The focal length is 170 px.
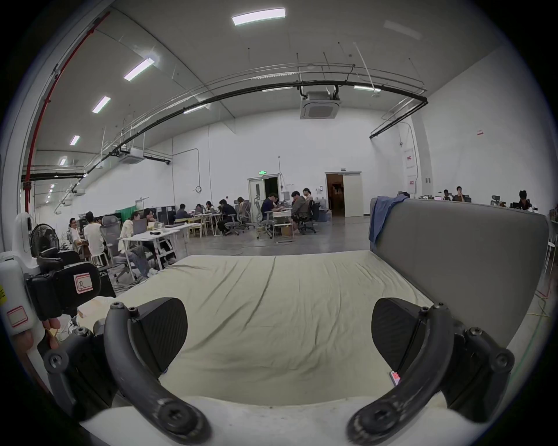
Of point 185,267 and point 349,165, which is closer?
point 185,267

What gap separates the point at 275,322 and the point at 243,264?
2.646ft

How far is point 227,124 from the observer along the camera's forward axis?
20.796ft

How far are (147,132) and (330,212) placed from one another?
32.563ft

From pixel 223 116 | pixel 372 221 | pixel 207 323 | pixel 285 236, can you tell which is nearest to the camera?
pixel 207 323

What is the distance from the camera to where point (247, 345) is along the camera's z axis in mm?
534

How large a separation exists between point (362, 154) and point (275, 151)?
411.8cm

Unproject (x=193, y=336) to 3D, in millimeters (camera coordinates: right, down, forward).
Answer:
(-379, 502, 556)

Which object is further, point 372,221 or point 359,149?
point 359,149

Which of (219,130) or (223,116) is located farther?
(219,130)

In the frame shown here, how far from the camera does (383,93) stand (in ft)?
14.706

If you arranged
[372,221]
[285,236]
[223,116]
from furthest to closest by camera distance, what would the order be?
[223,116]
[285,236]
[372,221]

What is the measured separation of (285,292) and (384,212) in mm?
920

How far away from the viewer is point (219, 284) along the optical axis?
1.058 meters

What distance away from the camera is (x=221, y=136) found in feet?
24.051

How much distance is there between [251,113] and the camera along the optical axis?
6944mm

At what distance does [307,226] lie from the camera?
17.461 feet

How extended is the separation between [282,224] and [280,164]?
4.175 meters

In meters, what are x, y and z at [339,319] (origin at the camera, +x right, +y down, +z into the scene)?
(0.278, 0.440, 0.639)

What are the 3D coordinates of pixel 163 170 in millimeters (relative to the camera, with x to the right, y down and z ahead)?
(-6824, -3140, 7900)

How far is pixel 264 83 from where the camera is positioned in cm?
436.5

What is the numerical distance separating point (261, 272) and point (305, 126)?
7594 mm

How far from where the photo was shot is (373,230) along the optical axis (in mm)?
1273
